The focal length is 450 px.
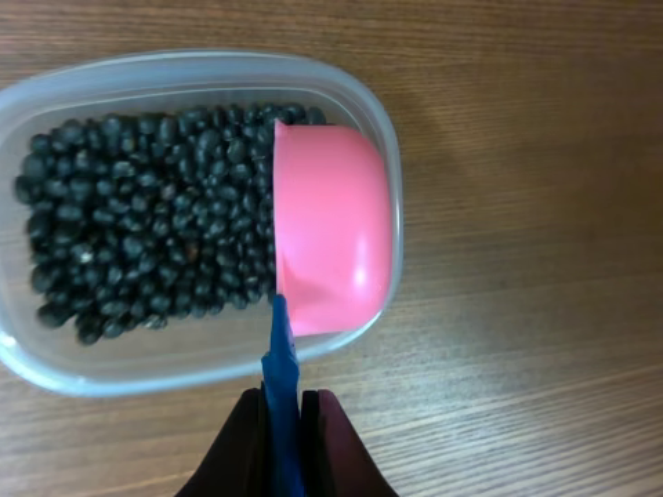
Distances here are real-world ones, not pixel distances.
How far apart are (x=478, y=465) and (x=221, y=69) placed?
0.317 metres

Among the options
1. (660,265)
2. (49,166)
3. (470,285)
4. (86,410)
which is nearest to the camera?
(49,166)

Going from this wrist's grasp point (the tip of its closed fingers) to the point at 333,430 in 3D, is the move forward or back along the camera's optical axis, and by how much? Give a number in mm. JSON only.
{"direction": "back", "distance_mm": 21}

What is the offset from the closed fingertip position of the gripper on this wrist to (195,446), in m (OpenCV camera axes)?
(-0.072, 0.083, 0.164)

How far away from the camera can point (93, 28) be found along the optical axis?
196 mm

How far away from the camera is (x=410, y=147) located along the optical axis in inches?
10.16

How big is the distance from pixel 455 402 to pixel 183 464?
0.592 ft

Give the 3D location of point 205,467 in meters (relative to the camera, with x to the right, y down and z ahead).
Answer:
(-0.018, 0.031, 0.061)

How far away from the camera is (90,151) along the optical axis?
0.551ft

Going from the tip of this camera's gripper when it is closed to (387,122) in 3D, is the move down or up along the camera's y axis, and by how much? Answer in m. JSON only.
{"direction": "up", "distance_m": 0.082}

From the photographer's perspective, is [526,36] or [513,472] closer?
[526,36]

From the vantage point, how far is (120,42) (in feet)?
0.658

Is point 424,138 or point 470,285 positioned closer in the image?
point 424,138

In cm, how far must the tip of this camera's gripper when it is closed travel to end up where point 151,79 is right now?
11.7

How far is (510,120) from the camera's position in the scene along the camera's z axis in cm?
27.4

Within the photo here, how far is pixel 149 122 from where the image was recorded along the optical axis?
0.171 m

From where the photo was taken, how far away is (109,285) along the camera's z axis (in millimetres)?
182

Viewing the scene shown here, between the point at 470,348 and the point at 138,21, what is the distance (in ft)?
0.887

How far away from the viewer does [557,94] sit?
11.03 inches

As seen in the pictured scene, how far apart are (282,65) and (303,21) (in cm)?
8.4

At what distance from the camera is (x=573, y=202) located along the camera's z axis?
30.2 centimetres

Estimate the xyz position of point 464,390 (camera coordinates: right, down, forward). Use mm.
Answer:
(89, 96, 311)

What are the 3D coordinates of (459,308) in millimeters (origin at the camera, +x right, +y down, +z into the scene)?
(81, 38, 294)

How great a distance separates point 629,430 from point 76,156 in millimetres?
428

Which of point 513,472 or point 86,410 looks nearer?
point 86,410

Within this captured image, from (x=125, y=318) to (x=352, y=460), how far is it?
5.94 inches

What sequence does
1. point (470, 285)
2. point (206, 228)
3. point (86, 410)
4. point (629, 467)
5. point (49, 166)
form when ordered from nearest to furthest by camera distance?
point (49, 166) → point (206, 228) → point (86, 410) → point (470, 285) → point (629, 467)
